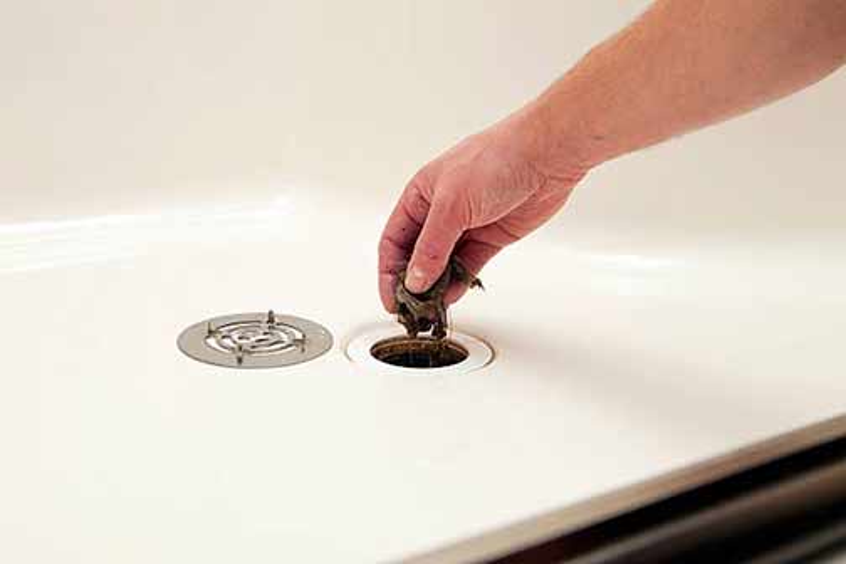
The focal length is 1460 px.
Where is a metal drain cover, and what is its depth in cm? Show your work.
Pixel: (255, 341)
Endpoints: (178, 341), (331, 339)
Size in the image = √((331 − 178)² + (341 − 339)²) = 153 px
Physical size ≈ 11.0 cm
Depth = focal length × physical size ÷ size in the image = 1460 × 11.0 ÷ 153 = 105.0 cm
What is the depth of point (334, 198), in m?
1.334
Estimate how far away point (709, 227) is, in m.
1.210
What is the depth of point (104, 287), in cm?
112.4
